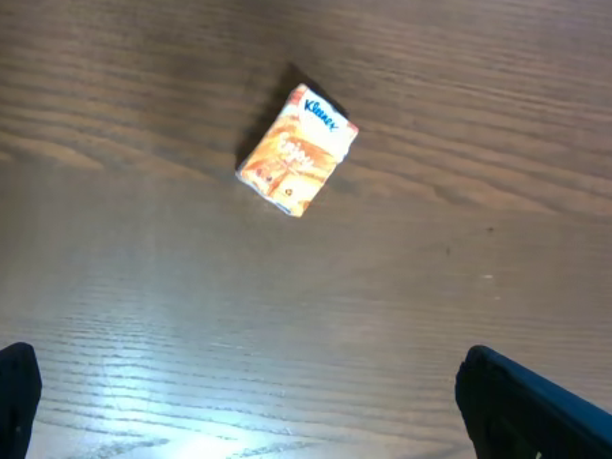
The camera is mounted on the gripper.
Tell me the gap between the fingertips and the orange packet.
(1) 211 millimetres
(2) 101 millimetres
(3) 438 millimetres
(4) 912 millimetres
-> 1
